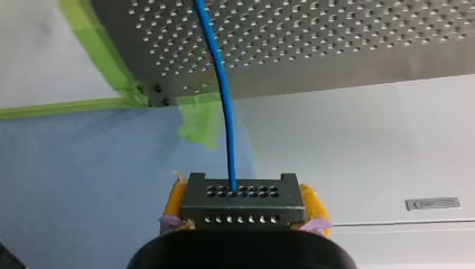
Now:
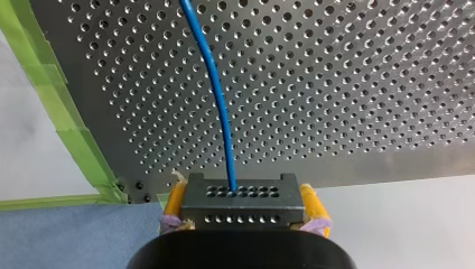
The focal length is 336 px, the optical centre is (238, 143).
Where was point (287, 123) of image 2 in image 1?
[308, 15]
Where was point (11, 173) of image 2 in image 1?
[35, 77]
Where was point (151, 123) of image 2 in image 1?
[165, 19]
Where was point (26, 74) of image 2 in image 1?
out of view
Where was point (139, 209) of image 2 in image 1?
[160, 113]
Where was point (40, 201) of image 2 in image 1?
[66, 105]
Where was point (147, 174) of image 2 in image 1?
[164, 76]
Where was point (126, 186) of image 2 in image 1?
[145, 89]
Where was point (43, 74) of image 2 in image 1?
out of view
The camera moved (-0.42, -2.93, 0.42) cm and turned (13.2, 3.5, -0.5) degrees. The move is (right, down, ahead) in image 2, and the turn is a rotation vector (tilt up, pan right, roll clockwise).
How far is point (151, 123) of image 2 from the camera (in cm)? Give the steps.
In image 1: (165, 19)
Lens distortion: small
With the camera's turn undone = (165, 19) rotated by (-13.2, -3.5, 0.5) degrees = (149, 100)
Parallax in y = 100 - 123 = -23 px
Pixels from centre = 100 - 143 = -43 px
Depth = (focal length * move down - pixels from centre * move ahead) / parallax = (336 * (-2.93) - (-43) * 0.42) / (-23) = (-984.48 - (-18.06)) / (-23) = -966.42 / (-23) = 42.0 cm
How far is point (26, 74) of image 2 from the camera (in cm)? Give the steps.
In image 1: out of view, so can't triangulate
Estimated depth ≈ 37.8 cm
